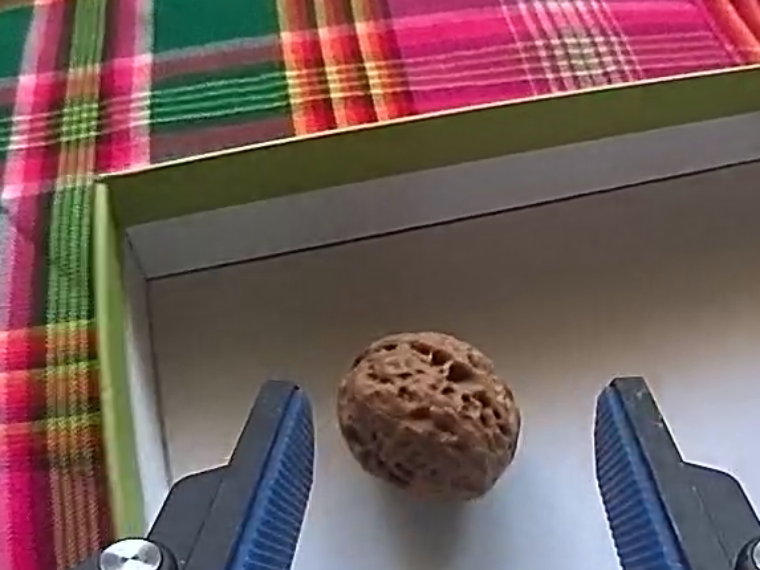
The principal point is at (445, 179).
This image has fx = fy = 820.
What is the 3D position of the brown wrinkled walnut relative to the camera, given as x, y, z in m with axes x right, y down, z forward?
(-0.004, 0.033, 0.125)
